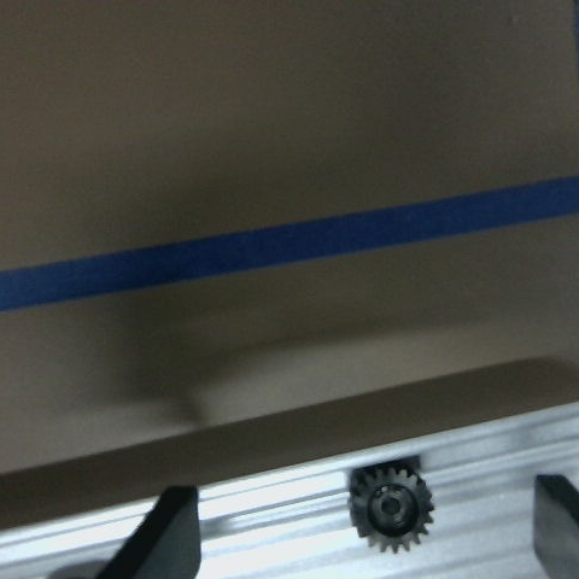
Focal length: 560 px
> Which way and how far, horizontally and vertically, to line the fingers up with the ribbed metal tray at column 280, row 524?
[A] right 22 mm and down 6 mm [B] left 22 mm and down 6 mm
B
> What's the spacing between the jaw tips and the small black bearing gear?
17 mm
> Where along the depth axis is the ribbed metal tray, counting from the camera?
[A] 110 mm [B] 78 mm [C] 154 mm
C
